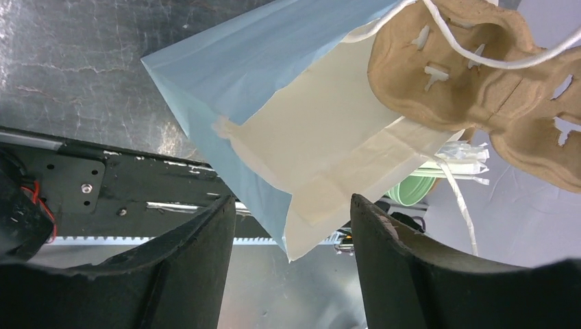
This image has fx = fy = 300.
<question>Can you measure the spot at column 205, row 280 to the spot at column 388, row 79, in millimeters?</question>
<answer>Just about 230 mm.</answer>
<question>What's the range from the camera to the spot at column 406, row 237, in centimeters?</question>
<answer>Around 9.2 cm.</answer>
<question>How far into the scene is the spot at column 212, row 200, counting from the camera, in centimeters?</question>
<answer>About 45.1 cm from the camera.</answer>
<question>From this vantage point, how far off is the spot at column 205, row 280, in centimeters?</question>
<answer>Somewhere near 10.0 cm.</answer>
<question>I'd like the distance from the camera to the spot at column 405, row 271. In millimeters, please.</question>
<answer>That's 76 mm.</answer>
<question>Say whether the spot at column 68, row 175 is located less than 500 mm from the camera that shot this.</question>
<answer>Yep.</answer>
